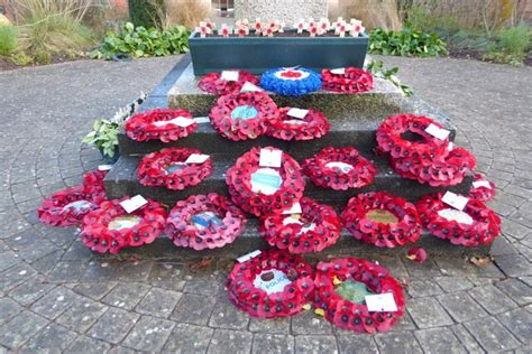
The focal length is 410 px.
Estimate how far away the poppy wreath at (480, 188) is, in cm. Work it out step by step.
Endpoints: (471, 183), (495, 191)
True size ≈ 18.3 cm
Size in pixels = √((495 − 471)² + (191 − 183)²) = 25 px
Distance = focal length × true size ÷ size in pixels = 410 × 18.3 ÷ 25 = 300.1 cm
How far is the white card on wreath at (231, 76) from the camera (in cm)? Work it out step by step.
Endpoints: (220, 75), (239, 75)
True size ≈ 15.4 cm
Size in pixels = 239 − 220 = 19 px
Distance = focal length × true size ÷ size in pixels = 410 × 15.4 ÷ 19 = 332.3 cm
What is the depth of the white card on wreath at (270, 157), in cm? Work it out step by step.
Endpoints: (259, 158), (281, 158)
True size ≈ 15.2 cm
Size in pixels = 281 − 259 = 22 px
Distance = focal length × true size ÷ size in pixels = 410 × 15.2 ÷ 22 = 283.3 cm
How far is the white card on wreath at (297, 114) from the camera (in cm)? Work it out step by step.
Endpoints: (287, 112), (306, 114)
True size ≈ 14.8 cm
Size in pixels = √((306 − 287)² + (114 − 112)²) = 19 px
Distance = focal length × true size ÷ size in pixels = 410 × 14.8 ÷ 19 = 319.4 cm
